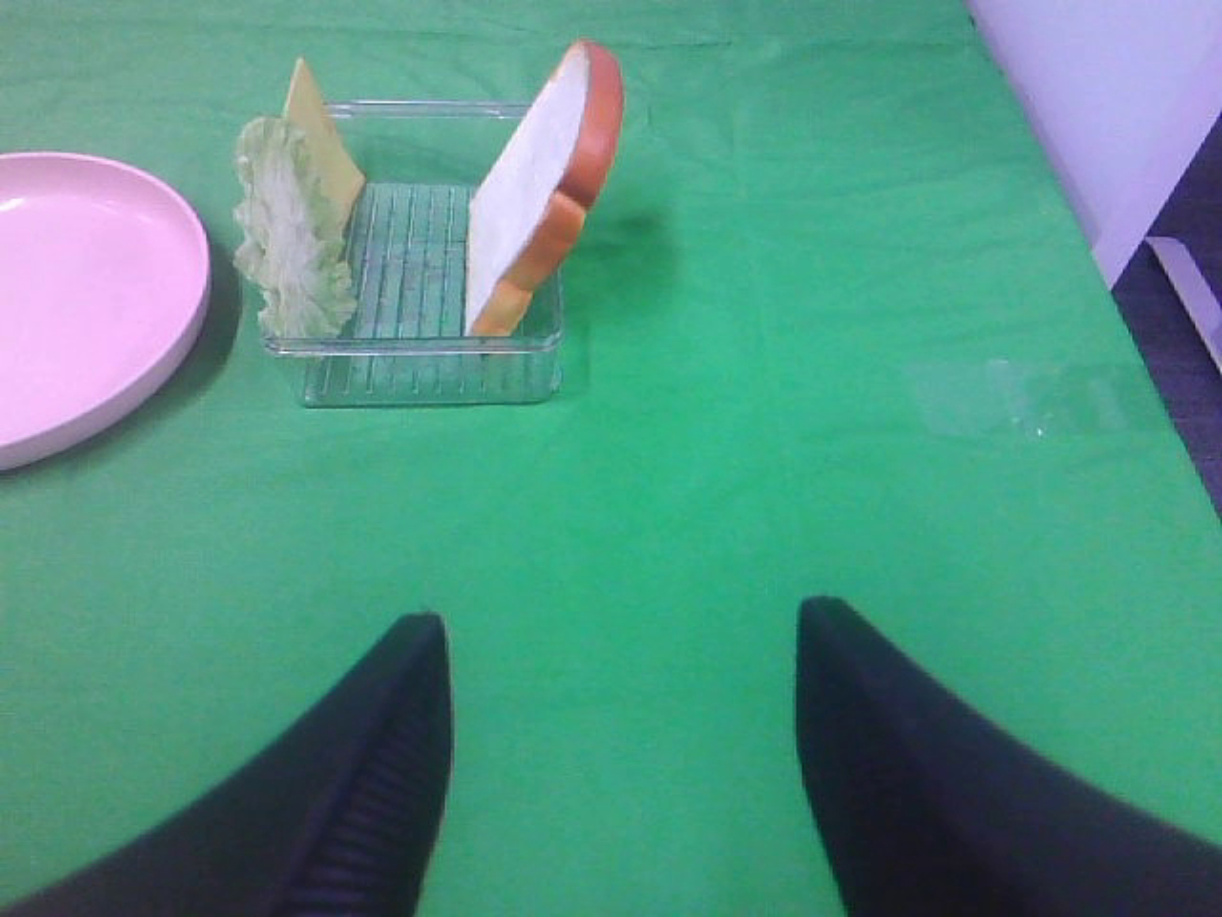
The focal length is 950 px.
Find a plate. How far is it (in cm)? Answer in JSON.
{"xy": [104, 247], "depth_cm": 50.2}
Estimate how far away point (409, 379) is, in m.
0.447
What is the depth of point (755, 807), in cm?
34.5
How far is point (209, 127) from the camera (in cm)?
59.3
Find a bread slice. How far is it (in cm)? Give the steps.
Pixel: (537, 195)
Opposite edges: (465, 311), (619, 69)
Size in the image = sqrt((619 - 465)^2 + (311 - 69)^2) = 287 px
Actual size ≈ 13.8 cm
Distance = focal length * actual size / size in the image = 950 * 13.8 / 287 = 45.7 cm
